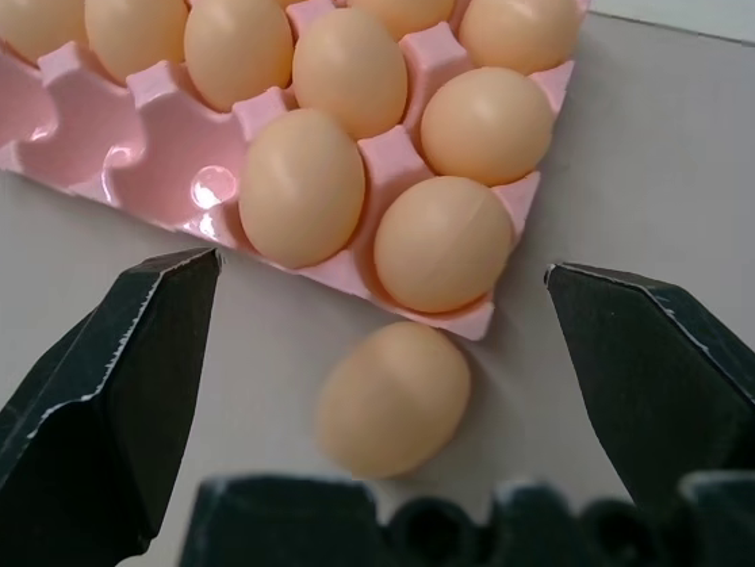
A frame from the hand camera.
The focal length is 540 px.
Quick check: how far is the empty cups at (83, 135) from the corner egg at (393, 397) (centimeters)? 16.2
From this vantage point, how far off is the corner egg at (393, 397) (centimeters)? 14.7
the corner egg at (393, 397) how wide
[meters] 0.048
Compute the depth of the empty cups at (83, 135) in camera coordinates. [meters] 0.216
